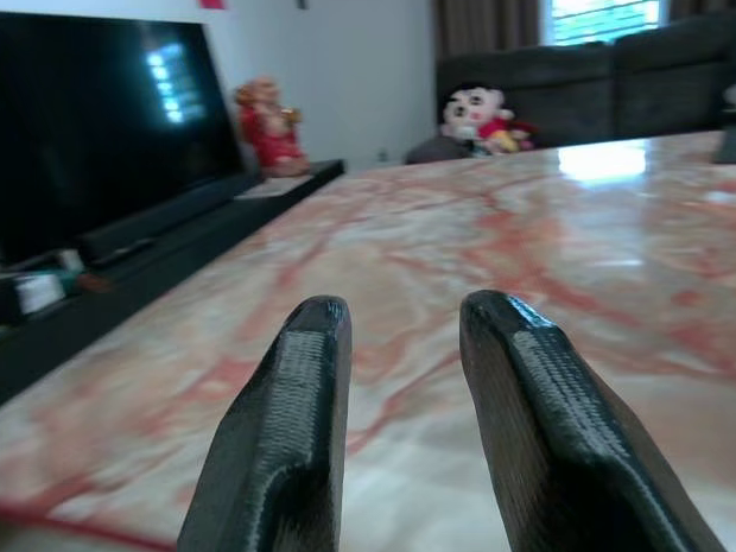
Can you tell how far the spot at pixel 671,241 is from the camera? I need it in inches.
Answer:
17.4 in
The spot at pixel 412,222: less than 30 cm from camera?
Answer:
no
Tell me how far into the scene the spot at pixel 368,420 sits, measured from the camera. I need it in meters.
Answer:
0.295 m
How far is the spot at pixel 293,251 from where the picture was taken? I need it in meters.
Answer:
0.623 m
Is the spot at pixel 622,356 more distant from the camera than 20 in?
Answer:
no
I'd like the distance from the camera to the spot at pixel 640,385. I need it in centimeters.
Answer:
27.8 cm
